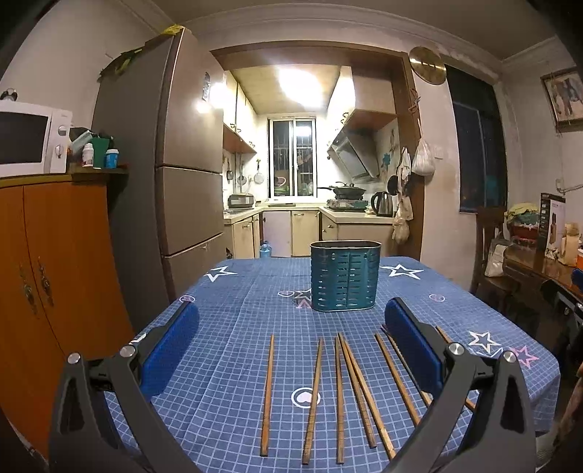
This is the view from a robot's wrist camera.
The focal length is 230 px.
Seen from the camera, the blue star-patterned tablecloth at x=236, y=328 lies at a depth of 39.5 cm.
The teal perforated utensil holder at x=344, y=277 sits 44.0 cm from the camera.
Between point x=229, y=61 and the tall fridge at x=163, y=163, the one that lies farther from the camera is point x=229, y=61.
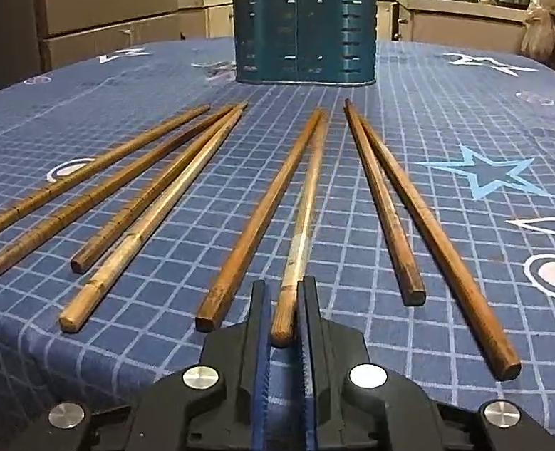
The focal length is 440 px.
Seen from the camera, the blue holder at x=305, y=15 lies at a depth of 38.3 cm.
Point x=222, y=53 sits 60.9 cm from the camera.
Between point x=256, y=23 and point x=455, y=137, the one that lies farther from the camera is point x=256, y=23.
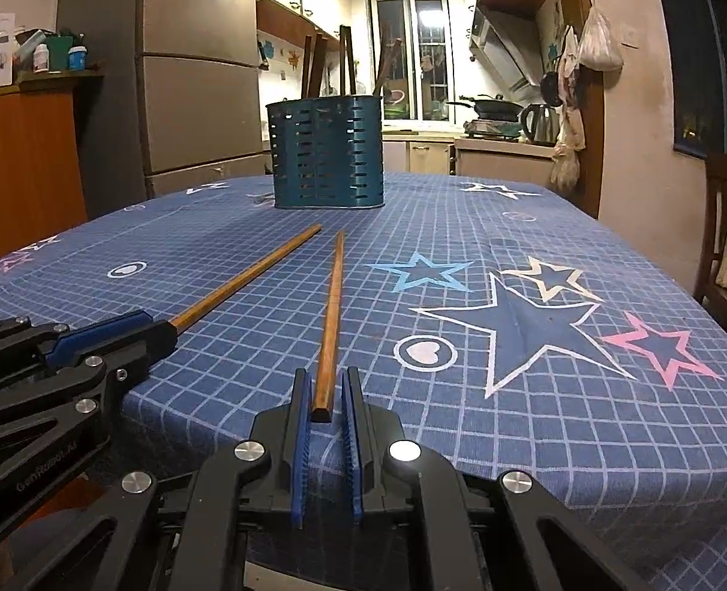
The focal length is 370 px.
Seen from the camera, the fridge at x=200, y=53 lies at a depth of 87.4 cm.
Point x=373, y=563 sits 10.4 cm from the camera.
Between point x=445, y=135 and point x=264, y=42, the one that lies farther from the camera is point x=445, y=135.
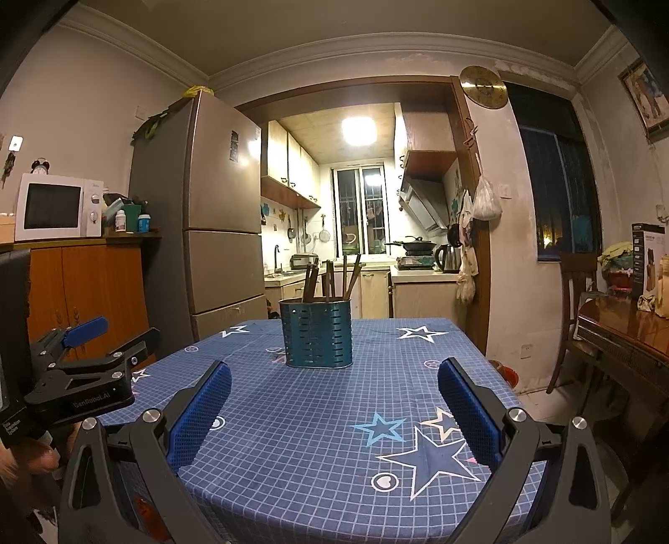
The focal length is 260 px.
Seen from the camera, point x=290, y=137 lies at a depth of 241.3 cm.
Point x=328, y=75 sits 131.8 cm from the camera.
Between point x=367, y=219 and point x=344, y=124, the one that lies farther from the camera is point x=367, y=219.
